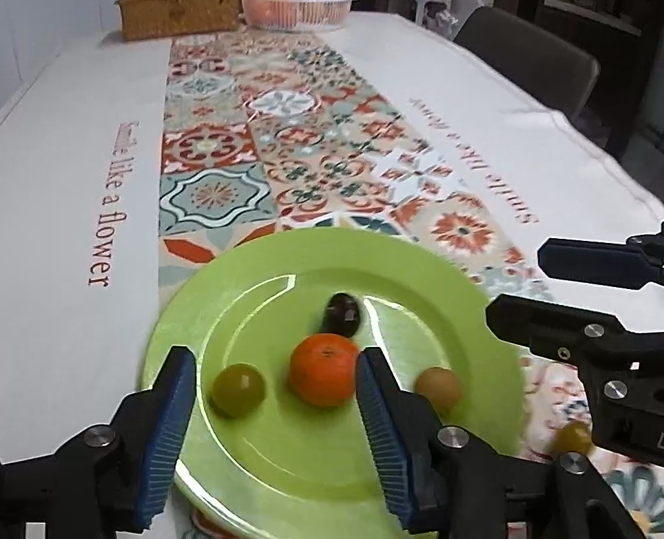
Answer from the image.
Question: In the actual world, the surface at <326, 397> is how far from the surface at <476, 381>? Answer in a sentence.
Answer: The straight-line distance between the surface at <326, 397> and the surface at <476, 381> is 9.2 cm.

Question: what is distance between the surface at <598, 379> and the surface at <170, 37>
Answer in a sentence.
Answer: The Euclidean distance from the surface at <598, 379> to the surface at <170, 37> measures 92.1 cm.

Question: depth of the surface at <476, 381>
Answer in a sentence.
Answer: The surface at <476, 381> is at a depth of 23.7 cm.

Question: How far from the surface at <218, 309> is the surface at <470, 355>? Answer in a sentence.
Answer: The distance from the surface at <470, 355> to the surface at <218, 309> is 15.8 cm.

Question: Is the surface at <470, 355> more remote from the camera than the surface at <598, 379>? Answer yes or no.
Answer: yes

